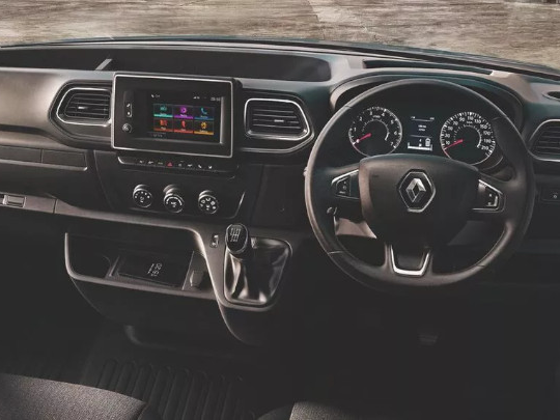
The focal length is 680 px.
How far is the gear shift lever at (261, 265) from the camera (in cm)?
209.8
